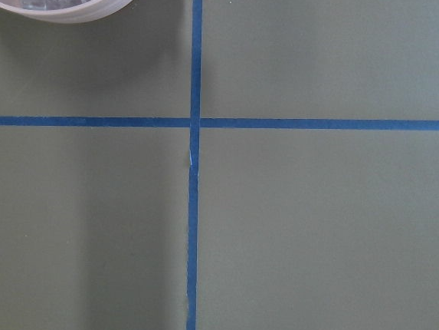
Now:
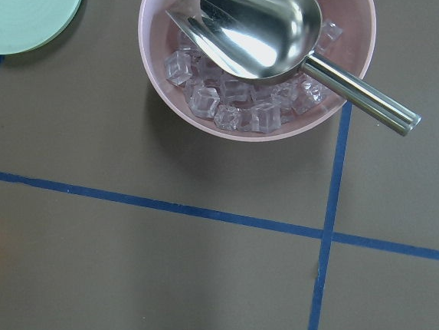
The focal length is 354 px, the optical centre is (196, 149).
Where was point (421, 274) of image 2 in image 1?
[292, 145]
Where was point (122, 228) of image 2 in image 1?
out of view
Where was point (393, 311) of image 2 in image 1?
[269, 186]
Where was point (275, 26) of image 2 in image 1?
out of view
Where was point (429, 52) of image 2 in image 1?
out of view
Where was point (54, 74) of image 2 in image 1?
out of view
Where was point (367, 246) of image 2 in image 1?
[235, 127]
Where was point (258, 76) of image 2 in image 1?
out of view
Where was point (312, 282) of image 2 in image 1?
[187, 171]
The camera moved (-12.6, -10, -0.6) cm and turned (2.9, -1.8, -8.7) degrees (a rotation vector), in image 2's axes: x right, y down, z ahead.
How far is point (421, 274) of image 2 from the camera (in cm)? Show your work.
In image 1: (292, 145)
Lens distortion: small
Without the rotation = (292, 145) rotated by (-2.9, 1.8, 8.7) degrees = (302, 178)
Disparity in x = 302 - 421 = -119 px
Pixels from centre = 302 - 196 = 106 px
Depth = (focal length * move right - pixels from centre * move ahead) / disparity = (354 * (-12.6) - 106 * (-0.6)) / (-119) = (-4460.4 - (-63.6)) / (-119) = -4396.8 / (-119) = 36.9 cm
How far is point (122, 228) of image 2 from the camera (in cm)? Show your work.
In image 1: out of view, so can't triangulate
Depth ≈ 39.5 cm
